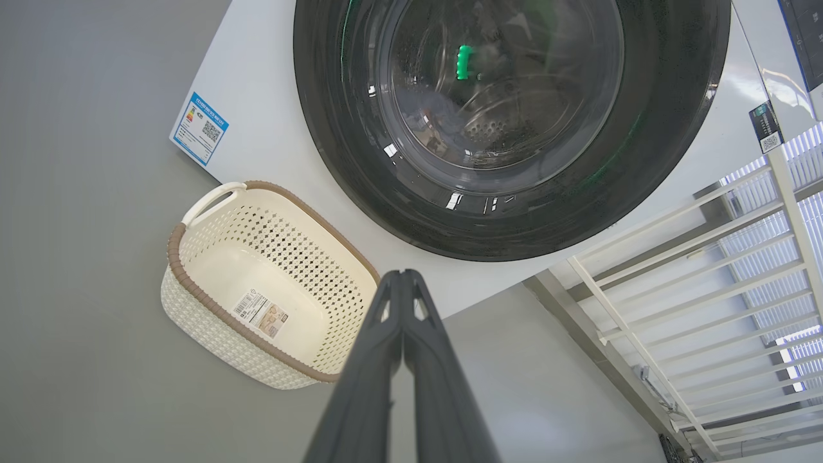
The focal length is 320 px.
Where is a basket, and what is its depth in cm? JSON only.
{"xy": [212, 254], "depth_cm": 47.7}
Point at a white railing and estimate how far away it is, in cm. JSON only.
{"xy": [720, 294], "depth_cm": 135.5}
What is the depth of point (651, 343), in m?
1.567
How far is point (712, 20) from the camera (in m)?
0.268
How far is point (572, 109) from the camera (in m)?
0.377
